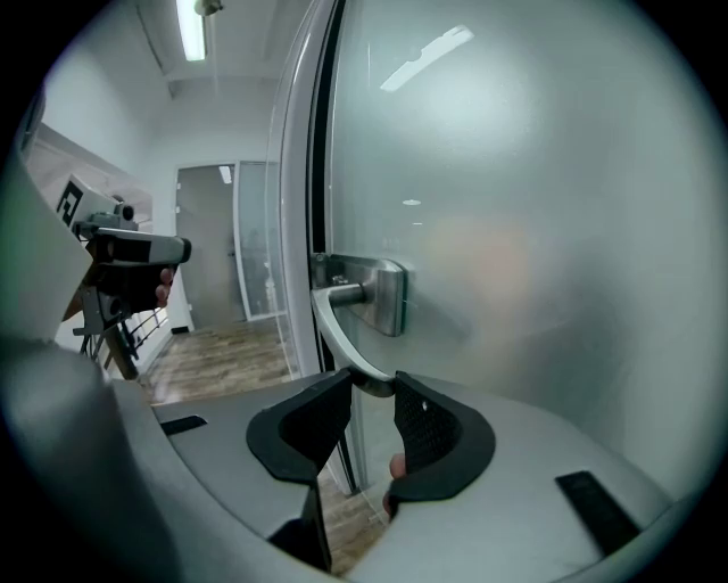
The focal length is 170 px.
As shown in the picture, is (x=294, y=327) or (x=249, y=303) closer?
(x=294, y=327)

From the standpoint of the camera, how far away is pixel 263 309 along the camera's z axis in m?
2.240

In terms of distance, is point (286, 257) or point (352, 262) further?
point (286, 257)

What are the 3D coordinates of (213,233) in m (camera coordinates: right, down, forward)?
(-2.075, -0.732, 1.773)

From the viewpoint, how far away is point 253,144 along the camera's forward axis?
1.618m

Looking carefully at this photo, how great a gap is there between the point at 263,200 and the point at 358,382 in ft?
8.460

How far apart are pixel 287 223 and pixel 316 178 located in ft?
0.277

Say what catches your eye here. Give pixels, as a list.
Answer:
- corridor [221, 342]
- handle [334, 325]

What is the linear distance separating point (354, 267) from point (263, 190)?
2.523 meters

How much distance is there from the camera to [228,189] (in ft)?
5.564

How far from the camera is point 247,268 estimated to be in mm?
2025

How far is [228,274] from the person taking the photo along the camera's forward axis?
1992 millimetres

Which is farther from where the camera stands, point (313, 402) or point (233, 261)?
point (233, 261)

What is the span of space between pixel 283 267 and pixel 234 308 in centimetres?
263.3

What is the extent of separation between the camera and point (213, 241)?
1.798 metres

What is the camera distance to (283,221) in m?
0.231

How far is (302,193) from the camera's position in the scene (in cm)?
22.6

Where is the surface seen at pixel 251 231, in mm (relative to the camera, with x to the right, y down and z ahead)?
(-1533, -749, 1943)
